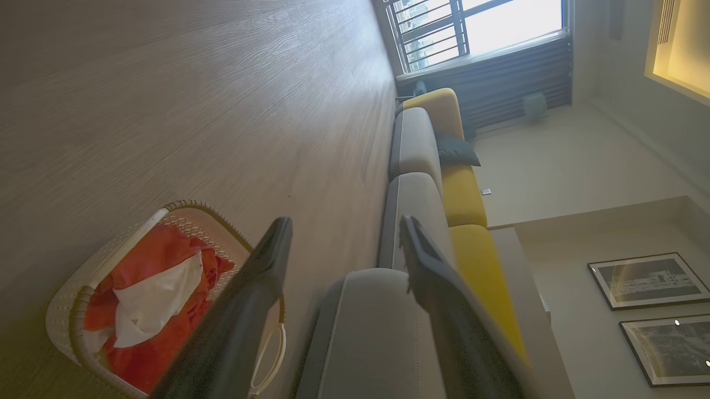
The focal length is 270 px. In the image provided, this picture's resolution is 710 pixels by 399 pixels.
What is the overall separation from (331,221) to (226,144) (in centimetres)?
53.8

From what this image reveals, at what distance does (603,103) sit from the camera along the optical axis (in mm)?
3393

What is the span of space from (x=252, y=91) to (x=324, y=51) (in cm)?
76.8

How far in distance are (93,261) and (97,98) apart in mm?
285

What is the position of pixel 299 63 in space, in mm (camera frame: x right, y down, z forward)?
(-219, -527, 1110)

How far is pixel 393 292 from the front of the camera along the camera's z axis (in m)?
0.733

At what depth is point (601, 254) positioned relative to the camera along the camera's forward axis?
2409 mm

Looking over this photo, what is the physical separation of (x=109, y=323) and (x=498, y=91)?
4.206 meters

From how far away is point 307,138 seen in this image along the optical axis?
1.046 metres

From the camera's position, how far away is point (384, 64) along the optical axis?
300.4 centimetres

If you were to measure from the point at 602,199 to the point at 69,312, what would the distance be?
3286mm

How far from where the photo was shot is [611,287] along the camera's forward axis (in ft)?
7.087

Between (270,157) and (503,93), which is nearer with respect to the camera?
(270,157)

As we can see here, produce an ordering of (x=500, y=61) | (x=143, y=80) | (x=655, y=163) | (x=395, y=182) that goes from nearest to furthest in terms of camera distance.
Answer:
(x=143, y=80)
(x=395, y=182)
(x=655, y=163)
(x=500, y=61)

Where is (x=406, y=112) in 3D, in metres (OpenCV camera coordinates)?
(0.563, -0.820, 2.800)

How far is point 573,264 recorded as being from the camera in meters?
2.442

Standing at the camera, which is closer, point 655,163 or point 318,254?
point 318,254

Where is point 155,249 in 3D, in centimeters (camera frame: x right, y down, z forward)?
(-26.1, 7.7, 35.3)

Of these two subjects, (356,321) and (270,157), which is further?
(270,157)

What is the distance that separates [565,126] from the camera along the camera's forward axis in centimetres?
332.7

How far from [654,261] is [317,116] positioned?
3090 millimetres

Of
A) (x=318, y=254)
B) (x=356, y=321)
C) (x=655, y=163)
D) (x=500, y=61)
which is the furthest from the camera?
(x=500, y=61)

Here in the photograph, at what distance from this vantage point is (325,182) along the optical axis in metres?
1.103
